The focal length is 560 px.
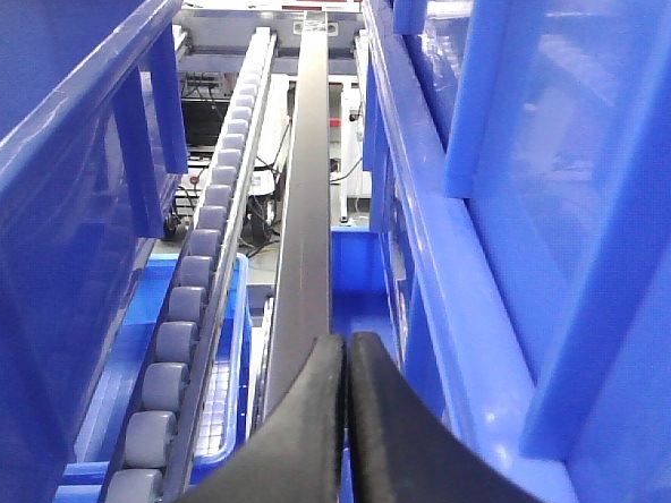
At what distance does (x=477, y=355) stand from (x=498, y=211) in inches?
1.96

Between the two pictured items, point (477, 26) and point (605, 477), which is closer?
point (605, 477)

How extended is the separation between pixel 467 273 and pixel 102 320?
9.85 inches

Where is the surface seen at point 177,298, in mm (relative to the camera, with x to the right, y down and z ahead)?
(-110, 33, 393)

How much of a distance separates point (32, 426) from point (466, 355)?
198 mm

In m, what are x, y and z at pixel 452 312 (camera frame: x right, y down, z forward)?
(0.031, 0.016, 0.149)

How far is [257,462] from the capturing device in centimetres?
7.2

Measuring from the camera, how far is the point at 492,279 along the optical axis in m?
0.160

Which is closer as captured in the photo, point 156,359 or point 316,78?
point 156,359

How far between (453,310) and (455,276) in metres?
0.016

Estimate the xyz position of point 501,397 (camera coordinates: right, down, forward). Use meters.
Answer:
(0.036, 0.031, 0.122)

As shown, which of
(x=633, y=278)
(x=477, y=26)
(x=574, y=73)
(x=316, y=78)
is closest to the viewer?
(x=633, y=278)

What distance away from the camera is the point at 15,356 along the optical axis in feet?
0.730

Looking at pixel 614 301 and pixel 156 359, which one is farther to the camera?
pixel 156 359

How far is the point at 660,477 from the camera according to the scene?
93 millimetres

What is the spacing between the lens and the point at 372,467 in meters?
0.071

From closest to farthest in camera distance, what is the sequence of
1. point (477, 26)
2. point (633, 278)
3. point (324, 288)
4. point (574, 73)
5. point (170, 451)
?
1. point (633, 278)
2. point (574, 73)
3. point (477, 26)
4. point (170, 451)
5. point (324, 288)

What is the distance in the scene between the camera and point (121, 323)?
0.353m

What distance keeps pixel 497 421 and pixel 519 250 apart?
0.046 meters

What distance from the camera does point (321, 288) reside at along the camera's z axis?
0.400 meters

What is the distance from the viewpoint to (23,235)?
221 mm

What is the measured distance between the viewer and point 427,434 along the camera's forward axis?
7.8cm

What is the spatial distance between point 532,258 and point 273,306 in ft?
0.878
